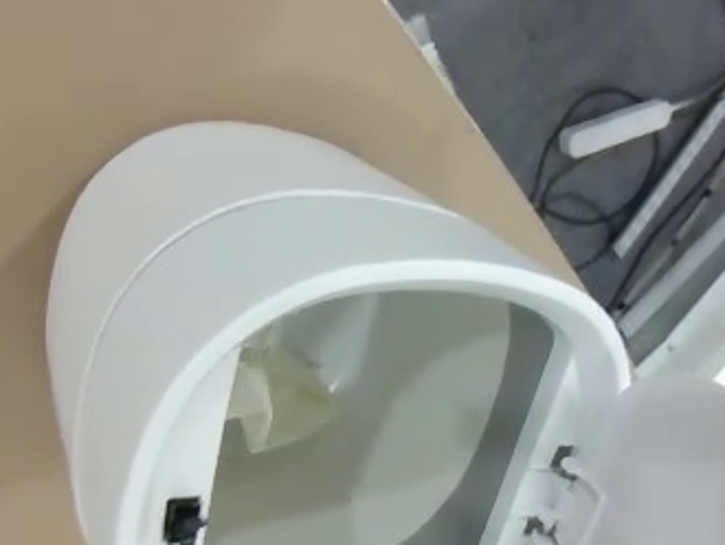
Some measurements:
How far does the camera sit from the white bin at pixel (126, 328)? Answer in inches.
6 inches

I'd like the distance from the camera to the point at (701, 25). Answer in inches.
60 inches

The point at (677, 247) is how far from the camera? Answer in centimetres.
171 centimetres

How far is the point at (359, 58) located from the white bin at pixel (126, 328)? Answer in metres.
0.15 metres

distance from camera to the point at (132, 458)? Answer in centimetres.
14 centimetres

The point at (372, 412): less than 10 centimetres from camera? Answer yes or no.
no

